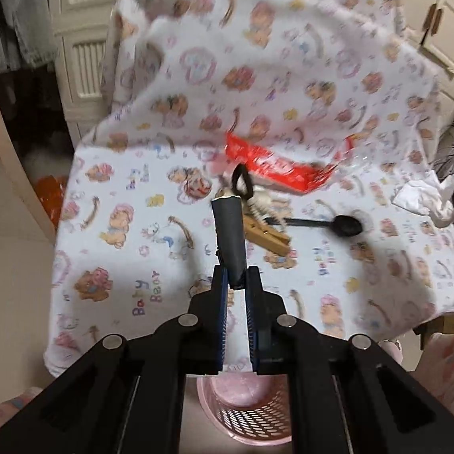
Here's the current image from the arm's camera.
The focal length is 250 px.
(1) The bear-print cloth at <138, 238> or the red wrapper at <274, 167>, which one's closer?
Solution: bear-print cloth
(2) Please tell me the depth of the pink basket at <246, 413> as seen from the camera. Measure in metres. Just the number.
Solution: 0.395
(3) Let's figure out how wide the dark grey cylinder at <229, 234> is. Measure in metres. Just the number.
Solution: 0.015
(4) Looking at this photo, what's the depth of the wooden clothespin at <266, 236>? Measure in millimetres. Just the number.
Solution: 217
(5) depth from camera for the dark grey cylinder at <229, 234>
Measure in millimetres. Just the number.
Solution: 127
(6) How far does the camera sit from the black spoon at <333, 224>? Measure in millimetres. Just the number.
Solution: 252
